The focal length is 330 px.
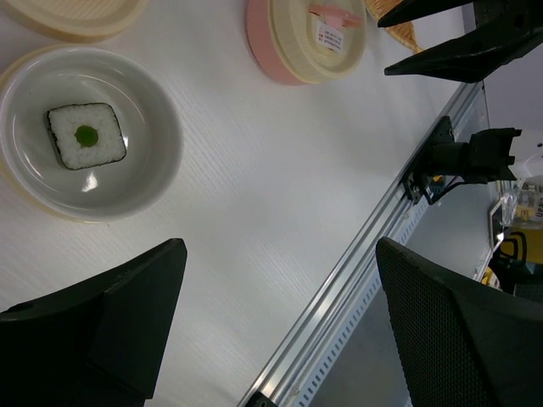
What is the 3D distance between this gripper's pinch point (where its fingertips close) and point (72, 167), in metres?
0.158

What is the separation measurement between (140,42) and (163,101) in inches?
2.83

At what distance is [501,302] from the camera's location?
0.078m

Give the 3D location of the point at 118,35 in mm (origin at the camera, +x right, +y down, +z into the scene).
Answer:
(-123, -132, 257)

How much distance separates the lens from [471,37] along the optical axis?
0.231 m

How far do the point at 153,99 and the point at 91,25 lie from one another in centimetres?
6.5

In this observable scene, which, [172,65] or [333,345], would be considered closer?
[172,65]

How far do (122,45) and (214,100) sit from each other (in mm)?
90

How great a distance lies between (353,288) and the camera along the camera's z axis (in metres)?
0.530

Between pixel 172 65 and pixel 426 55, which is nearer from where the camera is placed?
pixel 426 55

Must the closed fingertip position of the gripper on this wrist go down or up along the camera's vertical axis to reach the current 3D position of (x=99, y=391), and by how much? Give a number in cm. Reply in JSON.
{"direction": "down", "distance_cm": 2.8}

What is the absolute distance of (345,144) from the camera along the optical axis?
0.468m

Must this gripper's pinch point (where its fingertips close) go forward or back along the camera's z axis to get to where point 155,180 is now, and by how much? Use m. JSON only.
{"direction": "forward", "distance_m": 0.103}

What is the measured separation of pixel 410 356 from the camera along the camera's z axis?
11.1 centimetres

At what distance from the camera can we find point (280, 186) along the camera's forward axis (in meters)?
0.395

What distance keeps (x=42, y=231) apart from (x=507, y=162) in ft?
1.978

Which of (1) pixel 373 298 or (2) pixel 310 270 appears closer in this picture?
(2) pixel 310 270

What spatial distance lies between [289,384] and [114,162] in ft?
1.254

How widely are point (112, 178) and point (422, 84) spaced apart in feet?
1.810

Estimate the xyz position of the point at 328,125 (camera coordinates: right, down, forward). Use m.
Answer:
(0.070, -0.103, 0.438)

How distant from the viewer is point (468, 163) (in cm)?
55.9

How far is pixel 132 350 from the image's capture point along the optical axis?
9.9 centimetres

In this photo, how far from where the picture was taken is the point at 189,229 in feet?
1.058

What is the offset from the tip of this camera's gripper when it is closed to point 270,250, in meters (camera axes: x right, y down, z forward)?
(-0.008, 0.037, 0.249)

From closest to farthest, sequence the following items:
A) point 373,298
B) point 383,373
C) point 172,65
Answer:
point 172,65 → point 373,298 → point 383,373

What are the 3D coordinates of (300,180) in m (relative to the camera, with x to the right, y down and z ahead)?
(0.031, -0.030, 0.416)

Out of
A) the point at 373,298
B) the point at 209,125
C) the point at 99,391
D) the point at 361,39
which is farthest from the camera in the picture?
the point at 373,298
